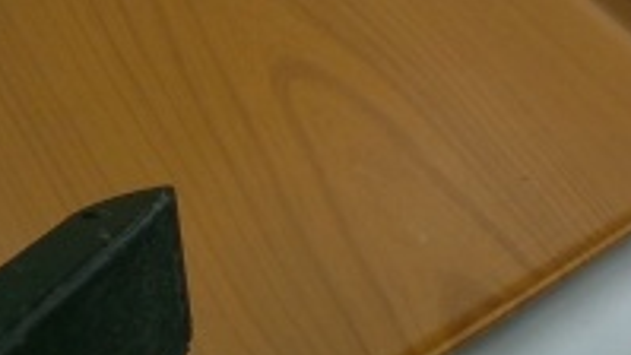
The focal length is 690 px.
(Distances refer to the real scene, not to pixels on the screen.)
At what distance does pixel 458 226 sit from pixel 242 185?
2.54 inches

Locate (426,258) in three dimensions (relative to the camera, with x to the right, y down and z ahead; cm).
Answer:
(3.1, 2.3, 19.1)

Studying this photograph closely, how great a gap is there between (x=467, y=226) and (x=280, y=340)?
6.1cm

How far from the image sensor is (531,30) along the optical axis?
242mm

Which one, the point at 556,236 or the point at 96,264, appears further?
the point at 556,236

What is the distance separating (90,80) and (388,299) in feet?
0.412

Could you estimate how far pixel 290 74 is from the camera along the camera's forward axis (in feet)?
0.777

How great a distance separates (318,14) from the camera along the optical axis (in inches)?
10.01

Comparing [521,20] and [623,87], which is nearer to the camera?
[623,87]

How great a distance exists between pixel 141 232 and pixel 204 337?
106 millimetres

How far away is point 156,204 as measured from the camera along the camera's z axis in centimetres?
8.8

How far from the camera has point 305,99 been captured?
0.230 metres

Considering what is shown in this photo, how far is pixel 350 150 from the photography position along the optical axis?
216 millimetres

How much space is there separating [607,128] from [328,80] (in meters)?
0.094

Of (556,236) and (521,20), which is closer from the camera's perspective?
(556,236)

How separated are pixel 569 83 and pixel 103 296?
188mm

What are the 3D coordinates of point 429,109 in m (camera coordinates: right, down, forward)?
(0.038, -0.022, 0.223)

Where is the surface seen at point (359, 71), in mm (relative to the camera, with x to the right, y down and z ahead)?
(16, -36, 235)

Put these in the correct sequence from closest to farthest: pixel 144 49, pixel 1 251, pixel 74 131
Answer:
pixel 1 251
pixel 74 131
pixel 144 49

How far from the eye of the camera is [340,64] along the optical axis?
238mm

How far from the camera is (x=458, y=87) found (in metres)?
0.228

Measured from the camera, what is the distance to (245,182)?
21.2 cm

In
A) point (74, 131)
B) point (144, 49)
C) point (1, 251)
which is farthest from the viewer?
point (144, 49)
